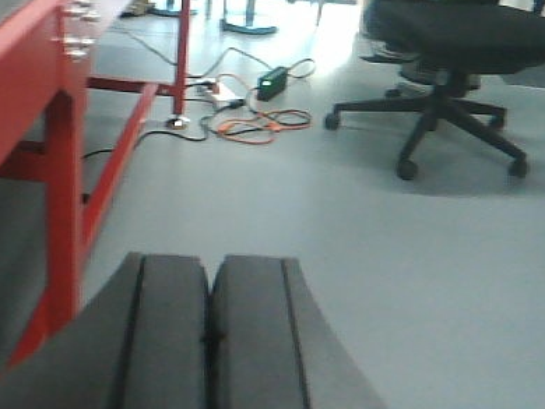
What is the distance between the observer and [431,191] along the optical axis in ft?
6.799

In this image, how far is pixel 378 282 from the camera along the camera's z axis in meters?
1.657

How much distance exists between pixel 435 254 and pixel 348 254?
0.735 ft

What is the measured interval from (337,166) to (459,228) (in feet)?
1.321

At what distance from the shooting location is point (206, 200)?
6.085ft

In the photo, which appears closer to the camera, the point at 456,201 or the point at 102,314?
the point at 102,314

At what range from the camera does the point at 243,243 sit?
1.706 m

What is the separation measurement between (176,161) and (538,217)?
102.8 cm

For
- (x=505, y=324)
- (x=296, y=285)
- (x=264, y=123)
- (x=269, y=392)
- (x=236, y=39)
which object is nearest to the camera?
(x=269, y=392)

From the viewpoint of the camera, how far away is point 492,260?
181.4 cm

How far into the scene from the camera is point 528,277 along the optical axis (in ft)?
5.803

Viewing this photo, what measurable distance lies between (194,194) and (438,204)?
0.686 m

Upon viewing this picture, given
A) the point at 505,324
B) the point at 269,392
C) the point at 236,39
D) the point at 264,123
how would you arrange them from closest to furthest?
the point at 269,392 < the point at 505,324 < the point at 264,123 < the point at 236,39

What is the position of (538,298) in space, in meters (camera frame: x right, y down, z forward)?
(0.608, 0.212, 1.704)

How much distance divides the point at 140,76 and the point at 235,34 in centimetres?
75.4

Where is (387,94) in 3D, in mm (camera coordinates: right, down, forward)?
(436, -422, 2672)

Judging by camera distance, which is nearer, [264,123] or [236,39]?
[264,123]

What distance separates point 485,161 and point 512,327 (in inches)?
32.60

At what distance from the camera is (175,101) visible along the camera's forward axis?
222.7cm

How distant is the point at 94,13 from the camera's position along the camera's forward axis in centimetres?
81.4

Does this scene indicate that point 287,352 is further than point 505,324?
No

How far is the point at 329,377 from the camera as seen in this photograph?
0.291ft

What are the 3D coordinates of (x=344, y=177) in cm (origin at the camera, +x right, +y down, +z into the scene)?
(21.1, -8.0, 208.1)
